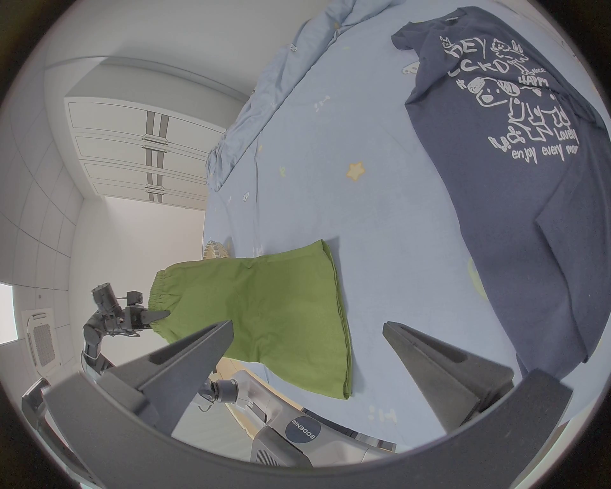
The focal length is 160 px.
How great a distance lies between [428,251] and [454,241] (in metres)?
0.033

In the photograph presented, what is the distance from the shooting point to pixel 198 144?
1.135 m

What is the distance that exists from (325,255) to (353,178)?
135mm

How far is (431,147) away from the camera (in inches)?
6.33

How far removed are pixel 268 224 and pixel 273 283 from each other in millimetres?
162

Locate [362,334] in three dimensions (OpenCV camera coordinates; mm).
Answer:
(84, 131, 214)

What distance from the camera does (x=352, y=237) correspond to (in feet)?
0.809

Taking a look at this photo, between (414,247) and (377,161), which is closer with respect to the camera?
(414,247)

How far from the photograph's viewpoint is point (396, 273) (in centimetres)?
19.3

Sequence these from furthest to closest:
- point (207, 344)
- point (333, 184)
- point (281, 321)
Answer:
1. point (281, 321)
2. point (333, 184)
3. point (207, 344)

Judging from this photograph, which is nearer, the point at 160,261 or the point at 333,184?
the point at 333,184

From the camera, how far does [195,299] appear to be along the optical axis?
31.3 cm

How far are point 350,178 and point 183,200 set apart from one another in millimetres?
2451

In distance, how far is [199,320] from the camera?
0.291 meters

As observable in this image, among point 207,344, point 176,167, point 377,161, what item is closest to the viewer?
point 207,344

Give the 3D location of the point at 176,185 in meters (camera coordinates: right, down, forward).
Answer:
(-1.519, -0.699, 1.582)

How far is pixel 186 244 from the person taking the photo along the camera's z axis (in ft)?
9.943

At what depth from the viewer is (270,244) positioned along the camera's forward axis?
0.422 m

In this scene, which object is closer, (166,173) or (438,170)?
(438,170)

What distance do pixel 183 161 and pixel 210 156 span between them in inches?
22.58

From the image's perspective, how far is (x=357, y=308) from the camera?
227 millimetres

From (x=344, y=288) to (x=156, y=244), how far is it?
152.04 inches

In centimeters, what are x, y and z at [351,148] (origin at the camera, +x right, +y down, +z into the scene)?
(8.2, -17.1, 26.1)
